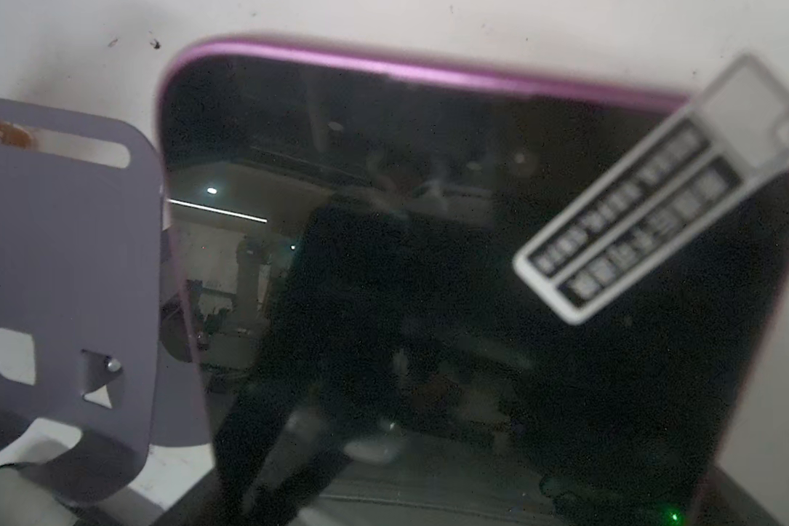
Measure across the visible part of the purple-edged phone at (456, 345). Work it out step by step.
Real size ≈ 6.9 cm
Edge pixels: (199, 344), (757, 347)
Apparent size = √((757 - 199)² + (347 - 344)²) = 558 px
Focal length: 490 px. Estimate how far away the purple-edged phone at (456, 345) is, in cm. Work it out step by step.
Distance = focal length × real size / apparent size = 490 × 6.9 / 558 = 6.1 cm
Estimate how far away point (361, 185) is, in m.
0.054
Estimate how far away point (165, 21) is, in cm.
24.5
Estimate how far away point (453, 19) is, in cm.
22.7
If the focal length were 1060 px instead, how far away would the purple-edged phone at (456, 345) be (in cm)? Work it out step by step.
Distance = focal length × real size / apparent size = 1060 × 6.9 / 558 = 13.1 cm
